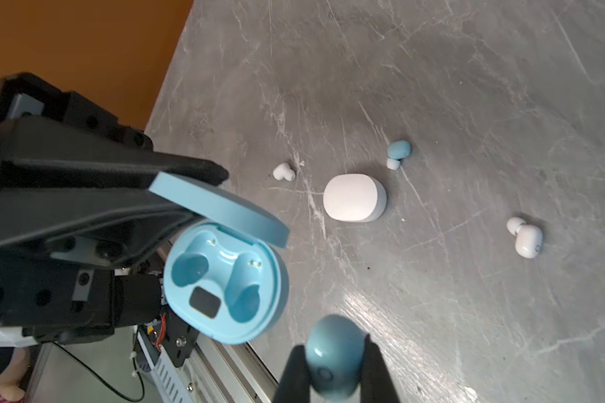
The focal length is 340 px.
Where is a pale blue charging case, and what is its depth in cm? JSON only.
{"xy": [225, 272], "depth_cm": 14.3}
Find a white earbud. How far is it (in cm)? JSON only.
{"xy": [528, 234], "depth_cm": 23.0}
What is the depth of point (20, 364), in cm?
73.6
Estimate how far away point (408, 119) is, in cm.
31.4
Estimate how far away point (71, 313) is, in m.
0.161
